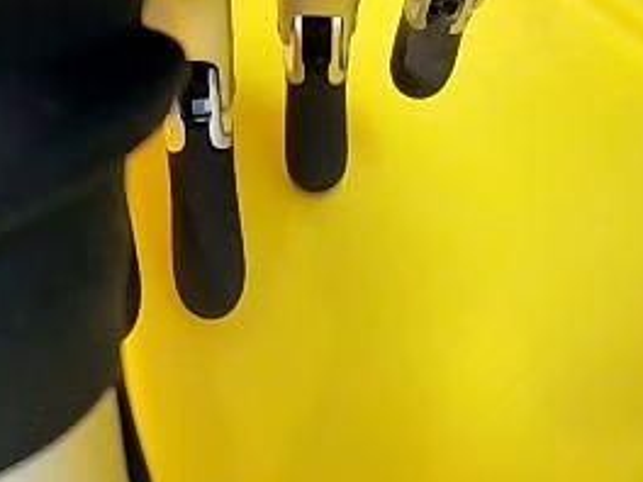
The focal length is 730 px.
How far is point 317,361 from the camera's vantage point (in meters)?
0.175

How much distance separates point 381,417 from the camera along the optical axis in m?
0.179

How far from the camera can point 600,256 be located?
22.0 cm

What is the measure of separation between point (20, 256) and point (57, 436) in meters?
0.018

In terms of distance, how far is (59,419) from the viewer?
6.2cm

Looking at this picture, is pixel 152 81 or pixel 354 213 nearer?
pixel 152 81

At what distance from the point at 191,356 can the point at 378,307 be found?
5.1cm

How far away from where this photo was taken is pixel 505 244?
0.208 meters

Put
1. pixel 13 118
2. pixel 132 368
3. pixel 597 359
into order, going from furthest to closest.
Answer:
1. pixel 597 359
2. pixel 132 368
3. pixel 13 118

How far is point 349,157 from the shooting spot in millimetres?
189

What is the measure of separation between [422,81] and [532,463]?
98mm

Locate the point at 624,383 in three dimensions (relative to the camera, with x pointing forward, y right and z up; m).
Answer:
(0.211, 0.080, -0.037)

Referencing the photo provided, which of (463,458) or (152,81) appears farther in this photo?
(463,458)

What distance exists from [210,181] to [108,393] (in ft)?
0.271

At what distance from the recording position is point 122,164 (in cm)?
6.0

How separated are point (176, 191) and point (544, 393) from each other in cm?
11.3

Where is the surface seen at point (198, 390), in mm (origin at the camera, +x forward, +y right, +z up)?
(157, -26, -31)

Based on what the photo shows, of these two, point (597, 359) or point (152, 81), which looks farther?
point (597, 359)

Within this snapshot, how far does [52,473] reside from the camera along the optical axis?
0.063 m

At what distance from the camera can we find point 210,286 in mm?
153

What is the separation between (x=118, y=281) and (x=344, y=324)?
4.63 inches

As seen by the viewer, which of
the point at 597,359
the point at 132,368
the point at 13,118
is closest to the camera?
the point at 13,118

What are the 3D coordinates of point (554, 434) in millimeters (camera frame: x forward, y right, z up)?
(198, 57, -48)
